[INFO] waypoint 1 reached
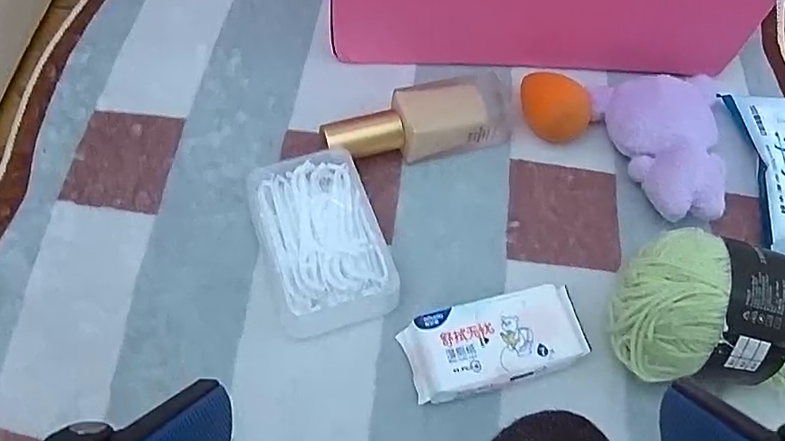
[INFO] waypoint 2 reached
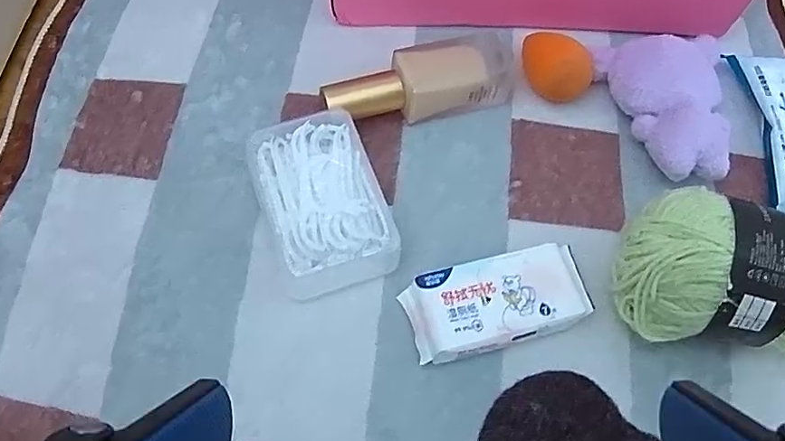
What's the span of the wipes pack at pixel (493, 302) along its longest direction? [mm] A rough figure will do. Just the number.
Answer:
86
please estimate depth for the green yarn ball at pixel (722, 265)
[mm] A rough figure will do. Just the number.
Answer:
286
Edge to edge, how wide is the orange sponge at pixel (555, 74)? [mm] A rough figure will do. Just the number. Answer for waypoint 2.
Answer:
45
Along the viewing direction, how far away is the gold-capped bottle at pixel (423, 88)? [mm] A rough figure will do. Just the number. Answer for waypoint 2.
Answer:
375
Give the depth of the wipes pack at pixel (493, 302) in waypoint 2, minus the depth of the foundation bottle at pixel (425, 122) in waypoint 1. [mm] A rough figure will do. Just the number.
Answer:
-69
